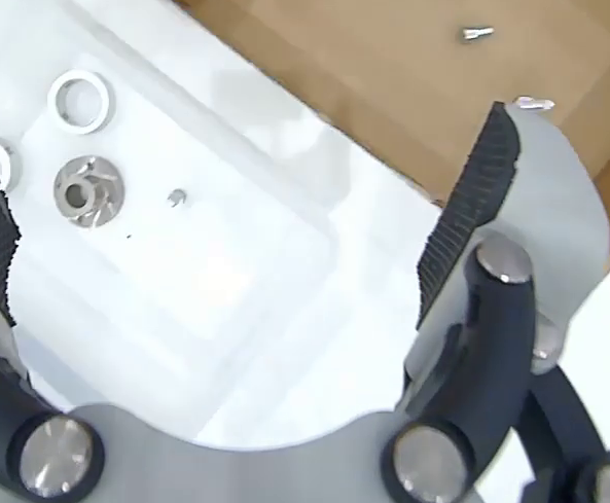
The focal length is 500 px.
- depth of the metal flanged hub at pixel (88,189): 35.1 cm.
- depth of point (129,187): 37.4 cm.
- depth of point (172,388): 42.1 cm.
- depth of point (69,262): 39.3 cm.
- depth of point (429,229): 37.5 cm.
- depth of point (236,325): 40.3 cm.
